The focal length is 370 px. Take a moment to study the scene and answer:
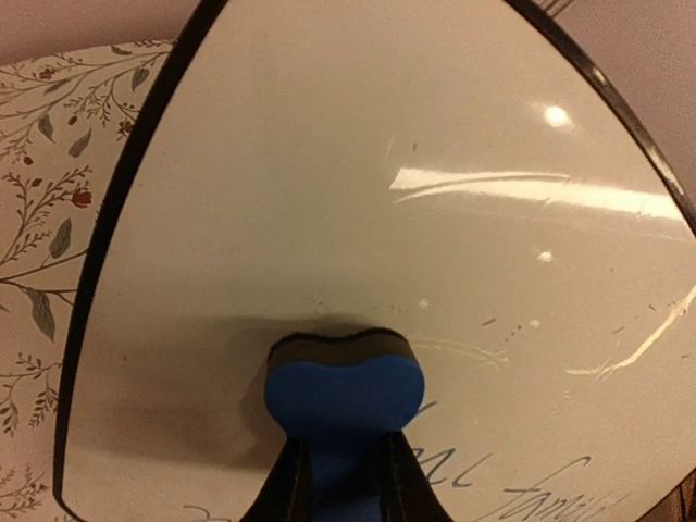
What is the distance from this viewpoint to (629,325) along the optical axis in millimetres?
105

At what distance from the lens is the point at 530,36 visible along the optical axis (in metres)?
0.070

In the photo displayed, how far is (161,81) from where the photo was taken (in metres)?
0.068

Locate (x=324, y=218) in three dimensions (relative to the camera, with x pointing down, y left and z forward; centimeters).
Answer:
(-0.9, 0.5, 8.4)

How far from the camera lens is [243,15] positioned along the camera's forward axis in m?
0.065

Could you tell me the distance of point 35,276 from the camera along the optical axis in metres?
0.190

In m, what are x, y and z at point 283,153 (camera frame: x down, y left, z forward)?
(-0.022, 0.013, 0.078)

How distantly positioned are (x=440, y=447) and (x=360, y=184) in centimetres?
9.6

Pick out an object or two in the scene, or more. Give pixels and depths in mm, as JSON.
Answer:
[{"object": "eraser", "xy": [343, 394], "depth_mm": 80}, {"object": "whiteboard", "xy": [359, 185], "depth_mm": 81}]

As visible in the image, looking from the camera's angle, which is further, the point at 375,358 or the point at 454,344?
the point at 454,344

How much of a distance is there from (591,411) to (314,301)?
124mm

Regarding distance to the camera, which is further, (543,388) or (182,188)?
(543,388)

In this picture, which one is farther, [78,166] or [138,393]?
[78,166]

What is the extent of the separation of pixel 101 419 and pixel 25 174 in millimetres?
221

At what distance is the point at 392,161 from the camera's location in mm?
80

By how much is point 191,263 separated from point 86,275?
0.032 metres

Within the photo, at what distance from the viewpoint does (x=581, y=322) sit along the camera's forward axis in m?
0.102

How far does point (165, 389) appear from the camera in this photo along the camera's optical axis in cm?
9.9
